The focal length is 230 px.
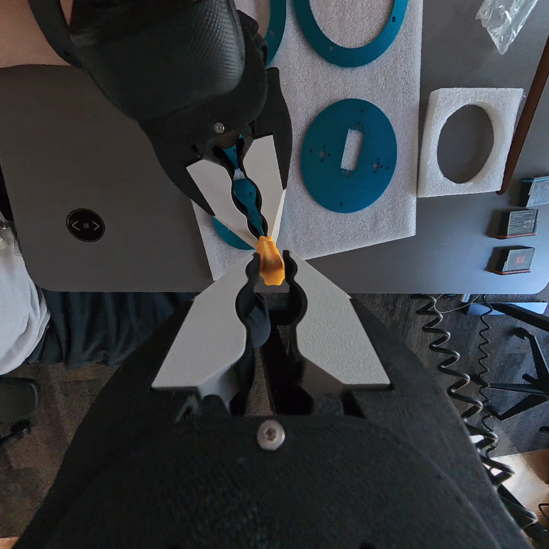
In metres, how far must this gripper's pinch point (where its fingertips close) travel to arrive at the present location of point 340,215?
0.174

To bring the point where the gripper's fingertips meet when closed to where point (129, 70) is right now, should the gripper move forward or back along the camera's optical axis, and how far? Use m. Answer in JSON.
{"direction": "back", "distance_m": 0.093}

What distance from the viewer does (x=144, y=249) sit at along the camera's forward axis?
265 millimetres

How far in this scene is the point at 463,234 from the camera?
33.7 centimetres

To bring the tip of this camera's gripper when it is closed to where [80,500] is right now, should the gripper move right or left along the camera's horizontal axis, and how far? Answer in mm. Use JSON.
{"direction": "left", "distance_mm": 33}

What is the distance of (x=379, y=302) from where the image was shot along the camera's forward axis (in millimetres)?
1200

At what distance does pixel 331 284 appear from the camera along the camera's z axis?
4.13 inches

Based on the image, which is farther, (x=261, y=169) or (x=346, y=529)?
(x=261, y=169)

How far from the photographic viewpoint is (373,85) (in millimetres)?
253

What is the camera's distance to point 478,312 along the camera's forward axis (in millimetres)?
1320

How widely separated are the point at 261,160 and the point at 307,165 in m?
0.120

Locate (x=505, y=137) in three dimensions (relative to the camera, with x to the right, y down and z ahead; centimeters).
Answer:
(29.0, -17.2, 28.9)

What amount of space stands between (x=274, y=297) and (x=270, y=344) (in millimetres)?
279

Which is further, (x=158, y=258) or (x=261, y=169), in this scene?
(x=158, y=258)

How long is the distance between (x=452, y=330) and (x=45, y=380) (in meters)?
2.083

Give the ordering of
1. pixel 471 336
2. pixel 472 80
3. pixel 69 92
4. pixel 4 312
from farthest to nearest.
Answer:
pixel 471 336, pixel 4 312, pixel 472 80, pixel 69 92

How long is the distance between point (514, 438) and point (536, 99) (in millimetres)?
2647

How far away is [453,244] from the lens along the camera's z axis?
1.116 feet

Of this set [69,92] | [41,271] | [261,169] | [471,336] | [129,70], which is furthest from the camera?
[471,336]

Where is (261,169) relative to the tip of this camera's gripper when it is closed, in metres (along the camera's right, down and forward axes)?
(-0.008, -0.064, 0.015)

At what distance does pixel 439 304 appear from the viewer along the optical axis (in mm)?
1271

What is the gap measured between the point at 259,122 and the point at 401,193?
227mm

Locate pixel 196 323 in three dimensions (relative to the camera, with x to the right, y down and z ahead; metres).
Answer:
(-0.028, 0.018, 0.084)

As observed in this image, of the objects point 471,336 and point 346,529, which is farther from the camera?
point 471,336

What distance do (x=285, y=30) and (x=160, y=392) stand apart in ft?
1.037

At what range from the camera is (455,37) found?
0.255 m

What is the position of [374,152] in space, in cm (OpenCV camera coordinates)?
(11.8, -14.5, 27.4)
